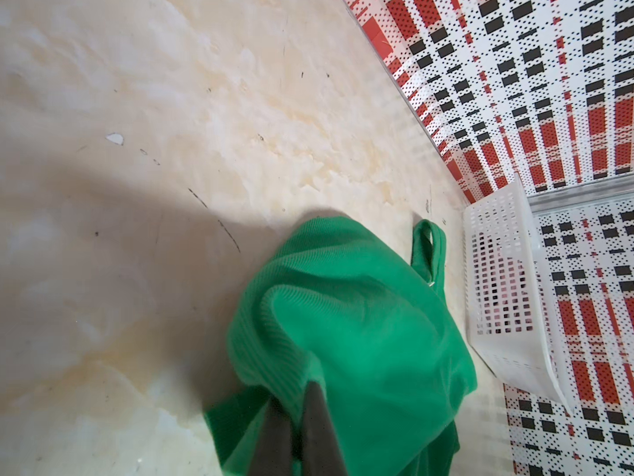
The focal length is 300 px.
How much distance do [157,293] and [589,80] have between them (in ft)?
2.29

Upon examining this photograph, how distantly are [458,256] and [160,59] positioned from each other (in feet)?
1.83

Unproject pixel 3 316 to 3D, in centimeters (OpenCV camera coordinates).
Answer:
(-11.1, 2.6, 9.9)

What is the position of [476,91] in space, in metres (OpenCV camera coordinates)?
(0.287, -0.249, 0.560)

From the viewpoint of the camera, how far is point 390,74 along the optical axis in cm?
50.4

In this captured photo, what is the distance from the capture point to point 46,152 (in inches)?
4.53

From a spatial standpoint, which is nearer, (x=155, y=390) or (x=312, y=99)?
(x=155, y=390)

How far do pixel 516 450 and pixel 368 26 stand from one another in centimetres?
82.4

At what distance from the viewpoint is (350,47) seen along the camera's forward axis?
36.7cm

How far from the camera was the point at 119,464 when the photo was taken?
0.391 ft

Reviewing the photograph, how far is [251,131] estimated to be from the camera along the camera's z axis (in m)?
0.21

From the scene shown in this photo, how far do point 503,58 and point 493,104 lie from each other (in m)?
0.09

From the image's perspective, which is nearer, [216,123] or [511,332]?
[216,123]

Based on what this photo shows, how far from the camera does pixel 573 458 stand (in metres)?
0.62

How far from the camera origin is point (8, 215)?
103 mm

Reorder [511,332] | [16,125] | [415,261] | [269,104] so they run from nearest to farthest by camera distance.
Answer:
[16,125] → [269,104] → [415,261] → [511,332]

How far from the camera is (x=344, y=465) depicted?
0.07 meters

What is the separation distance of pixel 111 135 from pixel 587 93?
710 millimetres

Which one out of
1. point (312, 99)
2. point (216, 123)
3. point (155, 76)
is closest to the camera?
point (155, 76)

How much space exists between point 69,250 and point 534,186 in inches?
35.60

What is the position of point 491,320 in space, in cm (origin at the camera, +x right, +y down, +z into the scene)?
(27.7, 12.2, 50.4)

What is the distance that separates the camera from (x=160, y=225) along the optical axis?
14.8 centimetres

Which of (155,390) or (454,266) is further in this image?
(454,266)
